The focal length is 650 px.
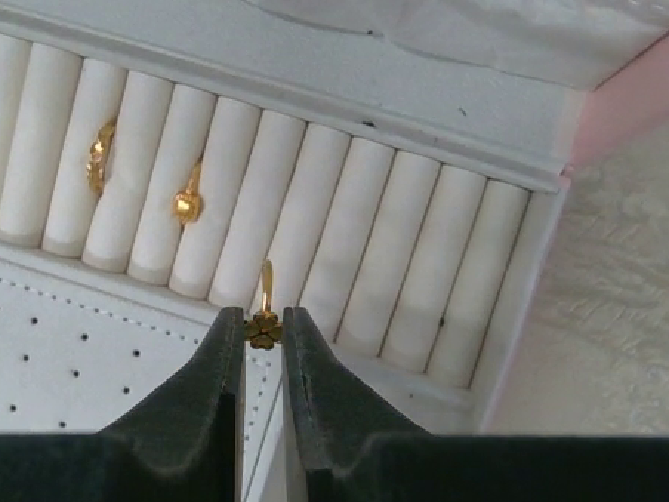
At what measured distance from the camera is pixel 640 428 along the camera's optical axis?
25.9 centimetres

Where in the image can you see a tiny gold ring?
(264, 328)

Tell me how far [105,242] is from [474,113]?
10.9 centimetres

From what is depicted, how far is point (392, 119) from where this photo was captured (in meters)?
0.17

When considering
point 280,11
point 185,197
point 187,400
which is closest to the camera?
point 187,400

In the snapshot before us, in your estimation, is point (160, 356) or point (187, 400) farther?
point (160, 356)

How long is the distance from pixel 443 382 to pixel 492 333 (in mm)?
19

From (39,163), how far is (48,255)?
0.090ft

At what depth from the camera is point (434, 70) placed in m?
0.17

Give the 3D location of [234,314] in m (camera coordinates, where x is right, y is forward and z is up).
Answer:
(-0.021, 0.136, -0.014)

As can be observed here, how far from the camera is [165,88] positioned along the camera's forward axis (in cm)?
18.2

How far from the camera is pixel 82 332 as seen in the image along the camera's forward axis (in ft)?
0.60

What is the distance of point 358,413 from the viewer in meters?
0.09

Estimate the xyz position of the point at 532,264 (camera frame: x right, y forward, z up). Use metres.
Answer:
(0.050, 0.170, -0.003)

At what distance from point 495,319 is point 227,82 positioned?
98mm

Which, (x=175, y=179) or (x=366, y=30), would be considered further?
(x=175, y=179)

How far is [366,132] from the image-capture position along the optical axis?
0.573 ft

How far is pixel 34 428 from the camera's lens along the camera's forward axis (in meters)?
0.18
